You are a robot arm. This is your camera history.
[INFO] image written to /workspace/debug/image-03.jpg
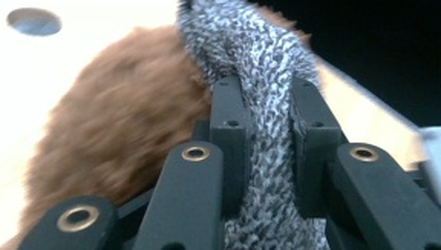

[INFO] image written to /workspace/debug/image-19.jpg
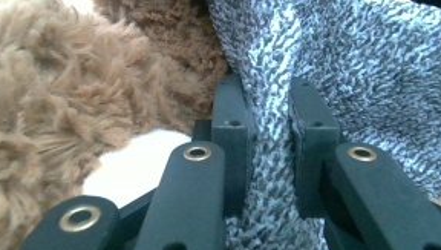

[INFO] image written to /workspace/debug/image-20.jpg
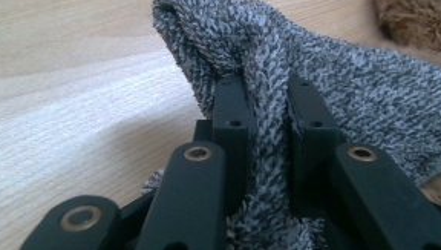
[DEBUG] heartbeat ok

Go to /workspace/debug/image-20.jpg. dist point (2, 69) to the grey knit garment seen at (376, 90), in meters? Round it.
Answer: 0.16 meters
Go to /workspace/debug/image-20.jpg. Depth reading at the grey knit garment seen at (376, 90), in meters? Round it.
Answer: 0.12 meters
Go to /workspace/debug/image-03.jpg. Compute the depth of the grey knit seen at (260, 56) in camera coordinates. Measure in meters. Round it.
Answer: 0.10 meters
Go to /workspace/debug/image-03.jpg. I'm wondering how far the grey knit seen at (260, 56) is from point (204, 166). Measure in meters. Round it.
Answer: 0.04 meters
